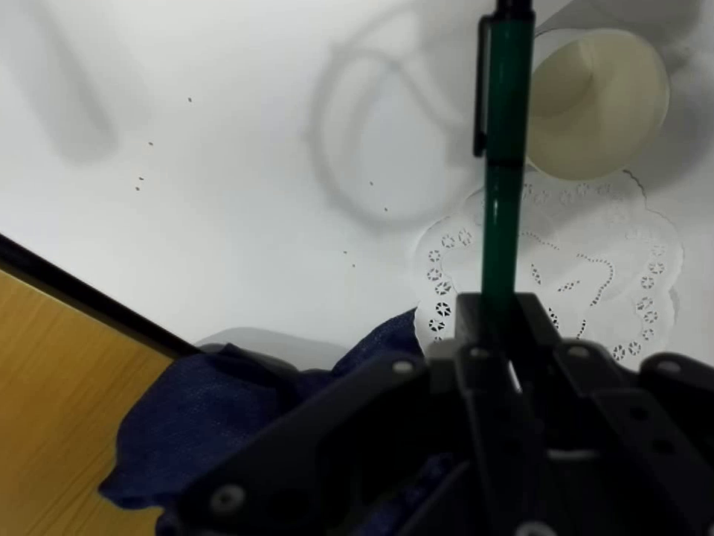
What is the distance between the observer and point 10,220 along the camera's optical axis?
0.493 meters

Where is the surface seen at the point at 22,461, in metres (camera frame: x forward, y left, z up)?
(0.665, 0.387, -0.226)

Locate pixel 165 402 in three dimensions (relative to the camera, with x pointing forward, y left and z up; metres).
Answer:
(0.518, 0.176, -0.124)

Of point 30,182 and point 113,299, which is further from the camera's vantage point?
point 113,299

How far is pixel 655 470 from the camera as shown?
7.9cm

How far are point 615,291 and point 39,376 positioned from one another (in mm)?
581

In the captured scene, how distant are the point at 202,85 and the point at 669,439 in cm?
40.1

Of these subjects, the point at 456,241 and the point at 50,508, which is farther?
the point at 50,508

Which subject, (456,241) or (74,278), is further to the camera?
(74,278)

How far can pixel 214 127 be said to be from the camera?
43.5cm

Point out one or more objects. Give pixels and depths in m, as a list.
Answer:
- cup (605, 112): 0.301 m
- pen (506, 150): 0.141 m

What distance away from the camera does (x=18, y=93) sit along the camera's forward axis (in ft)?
1.403

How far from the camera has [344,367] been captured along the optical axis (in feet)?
1.819

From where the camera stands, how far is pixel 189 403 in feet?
1.658

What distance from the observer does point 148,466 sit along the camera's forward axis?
50.6 centimetres

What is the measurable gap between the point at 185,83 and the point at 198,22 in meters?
0.045

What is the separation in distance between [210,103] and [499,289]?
1.089 feet

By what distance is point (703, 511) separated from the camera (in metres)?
0.069
